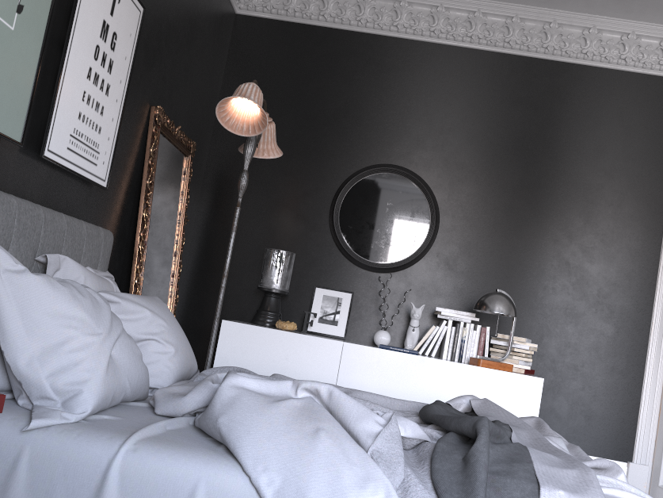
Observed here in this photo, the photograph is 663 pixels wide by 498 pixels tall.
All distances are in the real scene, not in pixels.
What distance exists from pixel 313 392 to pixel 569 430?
3928mm

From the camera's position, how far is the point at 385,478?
6.48ft

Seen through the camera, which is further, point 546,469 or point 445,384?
point 445,384

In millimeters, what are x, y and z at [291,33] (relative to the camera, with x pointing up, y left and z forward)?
(1882, 347, 6150)

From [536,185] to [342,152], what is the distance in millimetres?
1652

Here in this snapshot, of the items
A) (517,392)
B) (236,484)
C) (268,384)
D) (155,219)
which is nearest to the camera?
(236,484)

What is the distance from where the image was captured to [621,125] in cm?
591

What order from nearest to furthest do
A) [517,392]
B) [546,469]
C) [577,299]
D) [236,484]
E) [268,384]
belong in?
1. [236,484]
2. [546,469]
3. [268,384]
4. [517,392]
5. [577,299]

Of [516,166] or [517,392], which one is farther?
[516,166]

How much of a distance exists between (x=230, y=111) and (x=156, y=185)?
0.82m

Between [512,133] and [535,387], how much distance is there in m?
2.16

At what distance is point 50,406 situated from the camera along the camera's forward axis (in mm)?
2217

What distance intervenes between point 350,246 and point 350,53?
1.68m

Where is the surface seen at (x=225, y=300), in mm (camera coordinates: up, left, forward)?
(-439, 898, 5932)

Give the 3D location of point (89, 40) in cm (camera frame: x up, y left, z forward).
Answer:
(101, 118, 340)

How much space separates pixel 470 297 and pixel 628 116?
202cm

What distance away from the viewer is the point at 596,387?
5.70 metres

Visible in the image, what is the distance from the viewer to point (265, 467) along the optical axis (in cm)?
201

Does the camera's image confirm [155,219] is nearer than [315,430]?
No

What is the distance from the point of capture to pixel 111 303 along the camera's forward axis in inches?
118

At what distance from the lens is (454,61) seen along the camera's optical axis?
19.8ft

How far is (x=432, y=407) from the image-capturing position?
300 centimetres

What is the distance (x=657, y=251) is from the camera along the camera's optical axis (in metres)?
5.78
